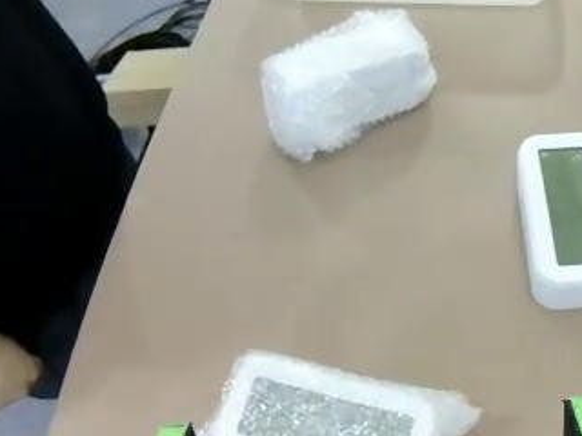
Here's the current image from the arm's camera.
Input: Tell me how far into the scene the clock near column 575, row 215 sits, measured from the camera.
Output: 46 centimeters
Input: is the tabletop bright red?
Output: no, it's a tan or light brown colour.
Input: checking depth order, point column 179, row 391 or point column 361, row 175 nearer the camera?
Output: point column 179, row 391
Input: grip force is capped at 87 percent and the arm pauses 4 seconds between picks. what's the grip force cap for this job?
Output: 87 percent
Input: Tell me which of point column 160, row 362 and point column 557, row 249 is more distant from the lens.
Output: point column 160, row 362
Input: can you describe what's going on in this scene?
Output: a tan table holds a couple of things packed in bubble wrap, plus a white device with a greenish-grey screen at the right edge. someone in dark clothing is on the left, and bits of green show at the bottom edge, likely the gripper's tips.
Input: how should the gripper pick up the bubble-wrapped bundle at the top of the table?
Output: close on it gently from both sides so the wrap doesn't slip or tear.
Input: how far between point column 160, row 362 and the clock near column 575, row 215
Output: 34 centimeters
